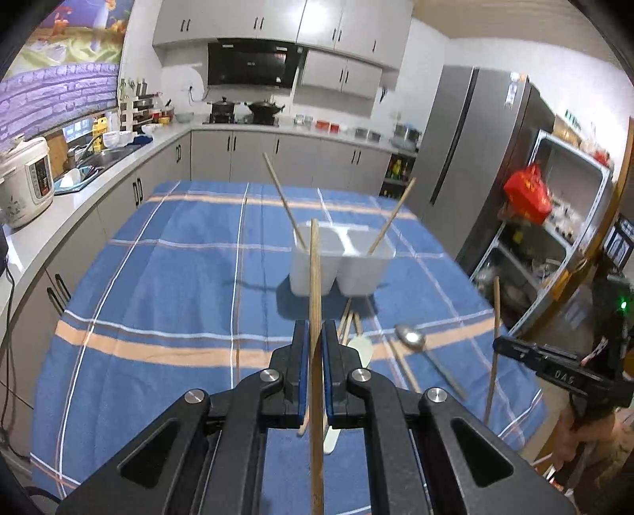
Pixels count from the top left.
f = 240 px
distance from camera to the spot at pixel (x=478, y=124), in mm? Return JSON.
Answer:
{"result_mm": 1201}
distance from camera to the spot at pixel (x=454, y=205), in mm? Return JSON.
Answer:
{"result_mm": 1542}
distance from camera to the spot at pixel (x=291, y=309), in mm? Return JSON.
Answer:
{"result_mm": 363}
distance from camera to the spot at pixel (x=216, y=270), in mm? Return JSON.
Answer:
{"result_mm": 390}
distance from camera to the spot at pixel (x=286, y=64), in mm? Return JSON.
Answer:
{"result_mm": 1776}
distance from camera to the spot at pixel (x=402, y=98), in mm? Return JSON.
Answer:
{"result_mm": 2349}
